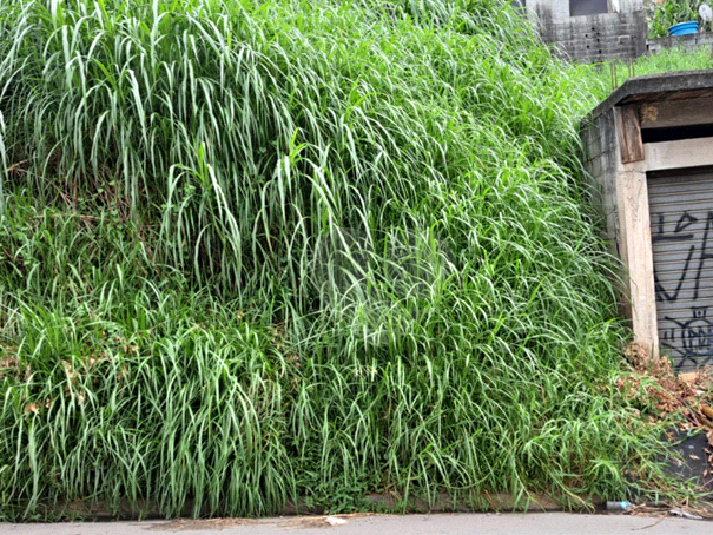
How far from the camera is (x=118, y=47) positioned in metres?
5.98

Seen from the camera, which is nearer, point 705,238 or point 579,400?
point 579,400

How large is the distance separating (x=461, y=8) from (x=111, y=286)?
558 cm

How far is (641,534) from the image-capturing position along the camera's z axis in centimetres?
453

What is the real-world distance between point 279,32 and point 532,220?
2404mm

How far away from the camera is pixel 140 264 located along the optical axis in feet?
19.0

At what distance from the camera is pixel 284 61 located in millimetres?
6312

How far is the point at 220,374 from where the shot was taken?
509 cm

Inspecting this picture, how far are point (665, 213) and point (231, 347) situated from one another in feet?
12.3

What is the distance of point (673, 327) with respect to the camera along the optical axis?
6.73m

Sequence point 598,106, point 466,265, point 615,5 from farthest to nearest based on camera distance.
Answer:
point 615,5
point 598,106
point 466,265

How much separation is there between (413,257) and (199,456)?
1.99m

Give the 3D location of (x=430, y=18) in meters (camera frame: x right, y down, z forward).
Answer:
(0.80, -2.67, 9.01)

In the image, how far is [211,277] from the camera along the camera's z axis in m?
5.87

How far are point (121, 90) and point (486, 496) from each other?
3.69 metres

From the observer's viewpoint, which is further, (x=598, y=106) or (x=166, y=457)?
(x=598, y=106)

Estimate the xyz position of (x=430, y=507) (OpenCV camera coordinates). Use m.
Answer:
(0.45, 1.45, 5.00)

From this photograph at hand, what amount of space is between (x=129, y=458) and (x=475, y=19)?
6.54m

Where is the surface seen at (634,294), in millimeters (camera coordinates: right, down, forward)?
(2202, 210, 6550)

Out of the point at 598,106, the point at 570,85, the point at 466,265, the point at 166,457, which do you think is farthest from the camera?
the point at 570,85

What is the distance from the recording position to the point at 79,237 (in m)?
5.90

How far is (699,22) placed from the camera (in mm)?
15310

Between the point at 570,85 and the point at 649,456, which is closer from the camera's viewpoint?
the point at 649,456
